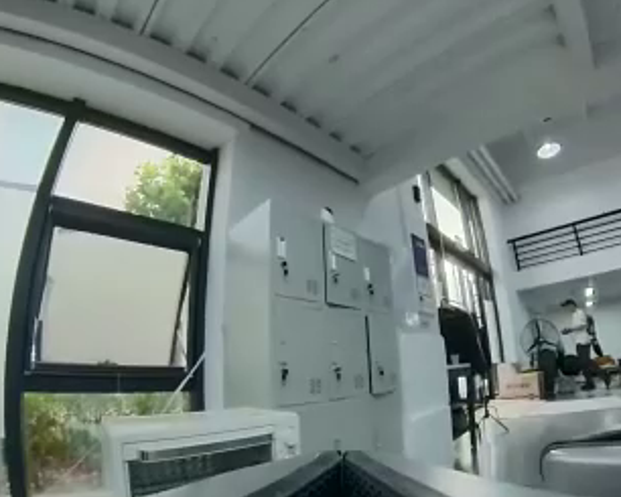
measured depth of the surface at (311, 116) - 91.6 inches.
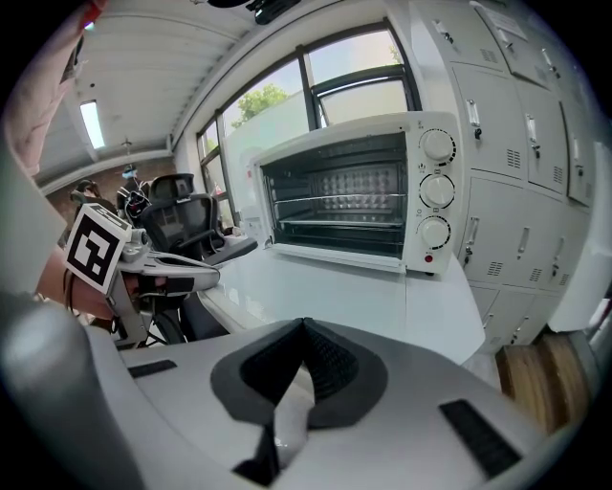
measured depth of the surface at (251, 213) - 46.4 inches.
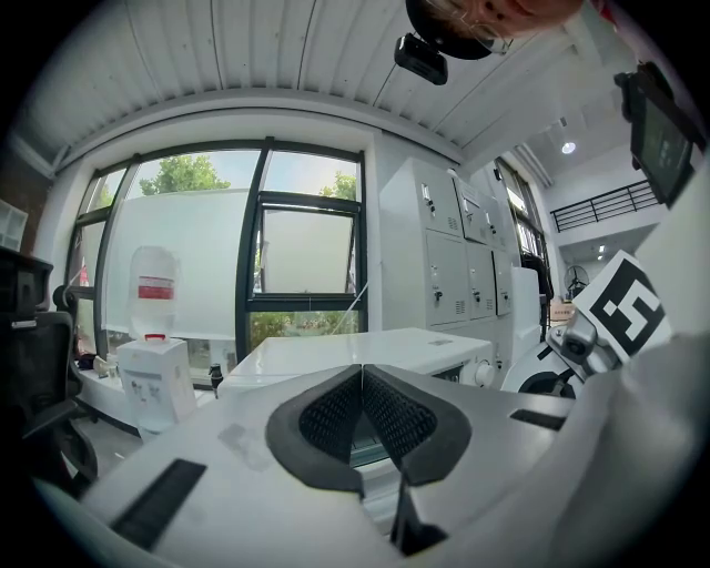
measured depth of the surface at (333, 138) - 50.7 inches.
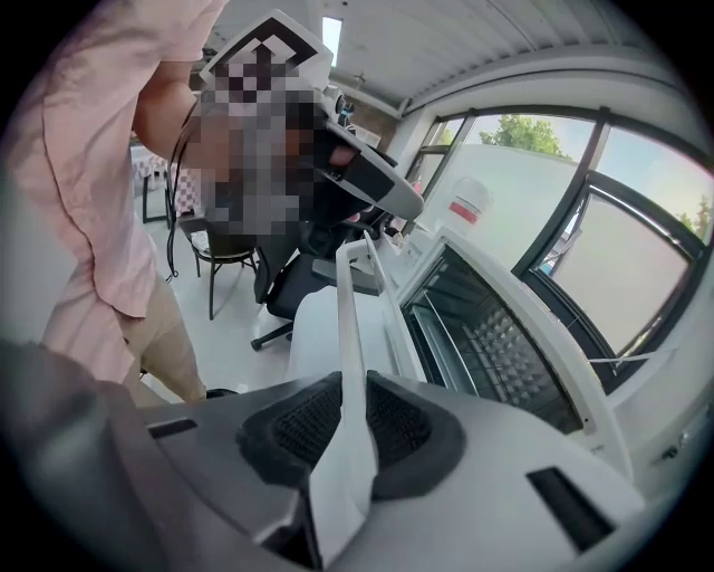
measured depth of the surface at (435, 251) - 11.6 inches.
